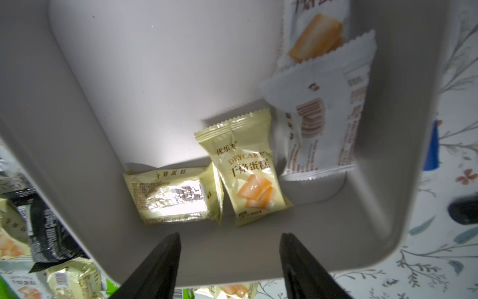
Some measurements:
Query: how far till the fingertips are even with the pale yellow cookie packet at (234, 141)
Result: 43 millimeters
Query: The pale yellow cookie packet at (234, 141) sideways from the fingers: how far?
Result: Right 1 millimeter
Query: How far is the pale yellow cookie packet at (234, 141) from the tool's pointing line, up or down, in the wrist camera image?
Result: Up 39 millimeters
